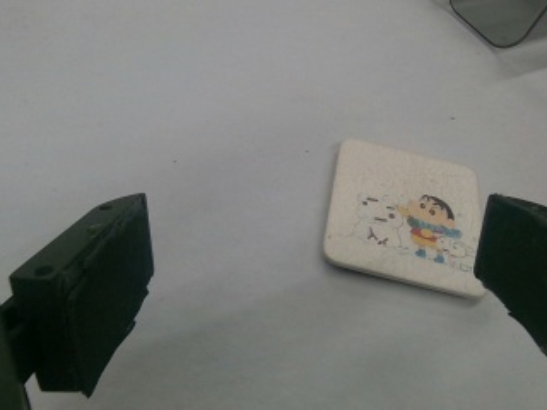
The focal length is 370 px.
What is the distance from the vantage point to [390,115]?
0.565 ft

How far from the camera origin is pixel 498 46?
8.14 inches

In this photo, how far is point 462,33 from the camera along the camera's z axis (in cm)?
21.5

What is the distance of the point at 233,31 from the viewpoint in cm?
19.6

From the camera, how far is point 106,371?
0.346 ft

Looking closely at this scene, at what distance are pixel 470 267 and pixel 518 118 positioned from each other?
96mm

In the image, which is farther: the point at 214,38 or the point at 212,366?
the point at 214,38

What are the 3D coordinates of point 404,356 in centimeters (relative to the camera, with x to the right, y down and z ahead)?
(4.1, 4.7, 11.5)

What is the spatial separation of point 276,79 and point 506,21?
0.426ft

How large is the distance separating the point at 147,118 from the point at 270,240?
7.6cm

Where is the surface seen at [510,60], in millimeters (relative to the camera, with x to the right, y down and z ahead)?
(132, -81, 204)

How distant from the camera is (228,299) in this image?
120mm

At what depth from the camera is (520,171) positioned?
16.1cm

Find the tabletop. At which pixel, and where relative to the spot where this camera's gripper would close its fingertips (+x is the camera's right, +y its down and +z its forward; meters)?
(170, 103), offset (-0.056, -0.052, 0.050)

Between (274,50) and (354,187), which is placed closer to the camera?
(354,187)

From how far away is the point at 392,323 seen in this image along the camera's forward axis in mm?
120

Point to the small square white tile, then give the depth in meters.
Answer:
(402, 217), 0.136 meters

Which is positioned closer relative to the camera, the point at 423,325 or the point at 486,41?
the point at 423,325

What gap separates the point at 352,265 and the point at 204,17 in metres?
0.157
